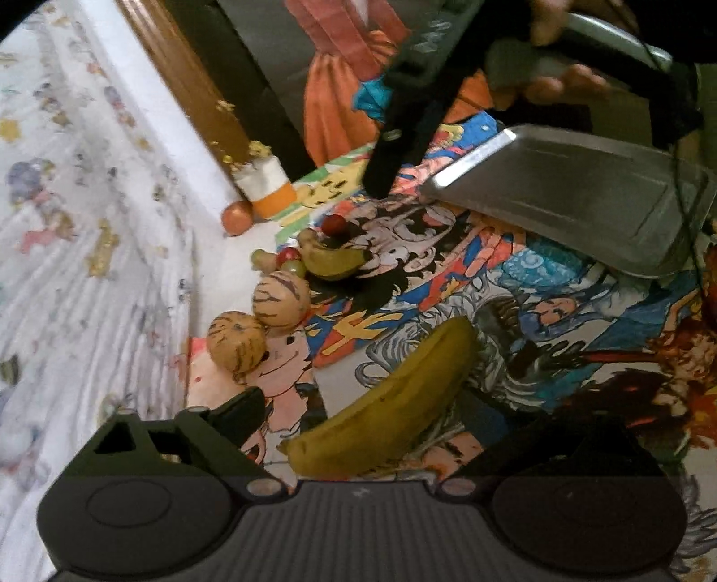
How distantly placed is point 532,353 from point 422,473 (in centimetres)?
8.8

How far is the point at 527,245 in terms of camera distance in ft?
0.779

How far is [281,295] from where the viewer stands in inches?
10.49

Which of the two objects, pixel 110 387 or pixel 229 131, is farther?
pixel 229 131

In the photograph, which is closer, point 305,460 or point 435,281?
point 305,460

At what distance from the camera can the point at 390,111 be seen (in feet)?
0.470

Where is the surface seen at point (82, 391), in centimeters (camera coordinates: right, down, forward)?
(-16.4, 4.8, 14.0)

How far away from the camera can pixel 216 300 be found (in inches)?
16.26

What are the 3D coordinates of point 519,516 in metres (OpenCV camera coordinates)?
(0.027, 0.035, 0.044)

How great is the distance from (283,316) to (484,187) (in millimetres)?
244

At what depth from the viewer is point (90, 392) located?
0.146m

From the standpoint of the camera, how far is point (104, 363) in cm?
16.9

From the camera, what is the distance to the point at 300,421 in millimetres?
213

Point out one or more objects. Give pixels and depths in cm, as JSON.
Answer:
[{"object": "large yellow banana", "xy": [386, 403], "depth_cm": 15.9}, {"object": "small banana", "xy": [334, 262], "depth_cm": 29.9}, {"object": "steel tray", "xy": [578, 197], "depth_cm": 24.4}]

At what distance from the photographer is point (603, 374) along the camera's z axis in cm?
13.2

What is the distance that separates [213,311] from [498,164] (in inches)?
15.53

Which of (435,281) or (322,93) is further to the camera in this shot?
(322,93)

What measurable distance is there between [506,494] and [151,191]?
43.4cm
